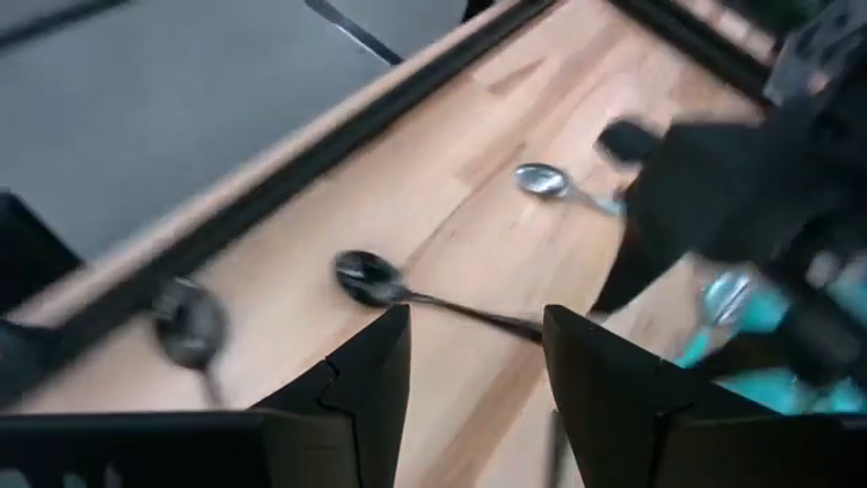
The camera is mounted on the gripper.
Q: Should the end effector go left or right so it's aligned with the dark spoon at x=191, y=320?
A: Left.
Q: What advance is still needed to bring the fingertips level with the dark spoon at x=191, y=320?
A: 0.128 meters.
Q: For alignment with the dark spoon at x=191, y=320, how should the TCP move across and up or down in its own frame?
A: 0.154 meters left, 0.071 meters down.
